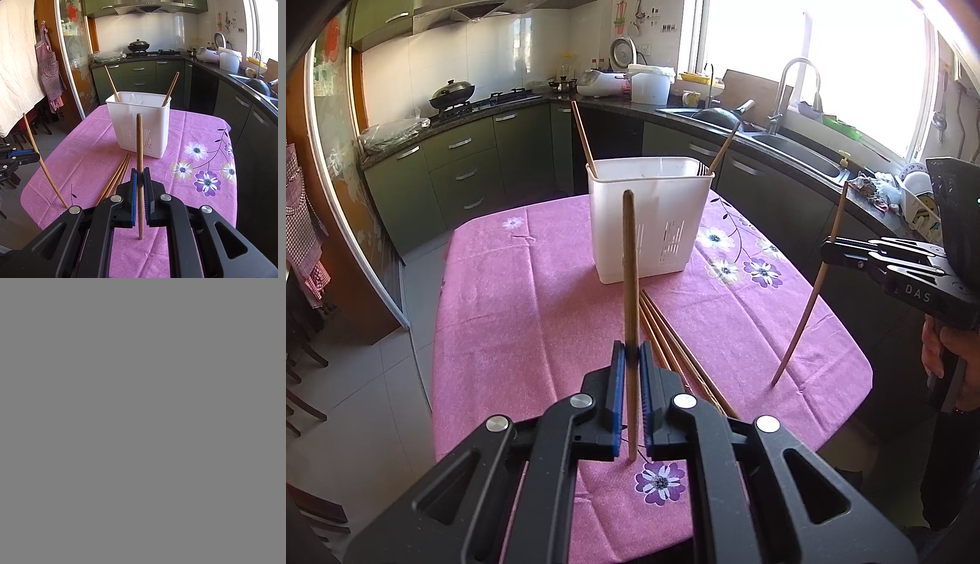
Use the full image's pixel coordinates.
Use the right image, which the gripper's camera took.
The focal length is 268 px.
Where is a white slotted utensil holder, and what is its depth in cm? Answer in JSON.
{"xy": [648, 222], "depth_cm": 30.6}
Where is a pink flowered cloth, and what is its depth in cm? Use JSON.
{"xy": [528, 295], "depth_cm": 34.7}
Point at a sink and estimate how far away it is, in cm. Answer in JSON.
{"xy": [798, 152], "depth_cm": 88.7}
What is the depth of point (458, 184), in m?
1.34
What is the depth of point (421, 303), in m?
1.16
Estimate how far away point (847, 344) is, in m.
0.31
